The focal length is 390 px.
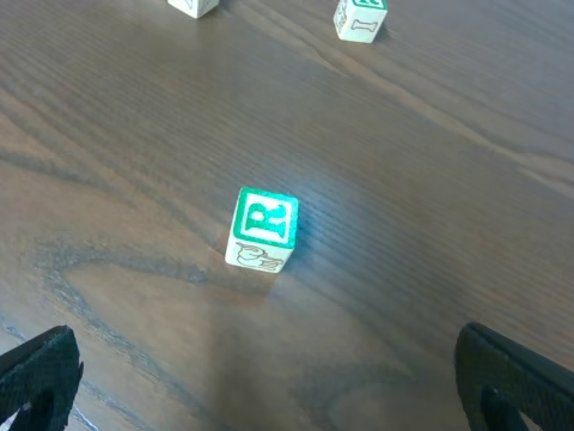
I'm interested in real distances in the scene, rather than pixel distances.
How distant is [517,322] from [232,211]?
173 mm

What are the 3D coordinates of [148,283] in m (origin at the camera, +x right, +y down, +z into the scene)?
(-0.068, 0.033, 0.187)

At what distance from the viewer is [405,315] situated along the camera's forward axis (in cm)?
21.3

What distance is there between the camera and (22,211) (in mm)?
188

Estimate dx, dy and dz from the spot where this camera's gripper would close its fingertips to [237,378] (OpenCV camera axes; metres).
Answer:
(-0.016, 0.040, 0.081)

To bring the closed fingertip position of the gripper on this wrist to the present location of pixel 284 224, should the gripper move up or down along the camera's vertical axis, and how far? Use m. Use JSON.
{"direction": "up", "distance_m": 0.030}

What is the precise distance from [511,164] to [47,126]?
0.314 m

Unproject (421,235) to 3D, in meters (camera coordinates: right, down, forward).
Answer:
(0.081, 0.012, 0.242)

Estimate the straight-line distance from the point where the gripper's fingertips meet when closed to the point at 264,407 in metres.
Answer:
0.094

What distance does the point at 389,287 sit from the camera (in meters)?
0.219

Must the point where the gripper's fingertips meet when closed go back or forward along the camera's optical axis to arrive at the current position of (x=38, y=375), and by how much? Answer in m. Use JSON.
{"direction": "back", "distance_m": 0.019}

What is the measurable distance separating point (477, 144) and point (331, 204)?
0.137 meters

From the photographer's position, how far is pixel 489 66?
1.156 ft

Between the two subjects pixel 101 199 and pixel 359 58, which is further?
pixel 359 58

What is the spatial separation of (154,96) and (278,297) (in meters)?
0.151

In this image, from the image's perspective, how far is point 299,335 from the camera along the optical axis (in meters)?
0.193

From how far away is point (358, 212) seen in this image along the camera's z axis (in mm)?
239

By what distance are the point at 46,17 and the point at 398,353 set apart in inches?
12.23

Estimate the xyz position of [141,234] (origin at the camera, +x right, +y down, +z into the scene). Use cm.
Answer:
(-7.6, 1.0, 19.8)

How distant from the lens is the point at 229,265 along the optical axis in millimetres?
202

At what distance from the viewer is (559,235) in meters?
0.270

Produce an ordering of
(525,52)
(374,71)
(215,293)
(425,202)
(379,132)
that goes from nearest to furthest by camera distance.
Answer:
(215,293) → (425,202) → (379,132) → (374,71) → (525,52)

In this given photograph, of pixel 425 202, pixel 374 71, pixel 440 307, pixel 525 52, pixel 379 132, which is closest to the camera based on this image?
pixel 440 307

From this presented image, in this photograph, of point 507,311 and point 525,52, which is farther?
point 525,52

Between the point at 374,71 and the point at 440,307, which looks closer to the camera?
the point at 440,307

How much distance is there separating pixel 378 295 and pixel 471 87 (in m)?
0.215

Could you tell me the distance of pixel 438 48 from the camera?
1.140 feet
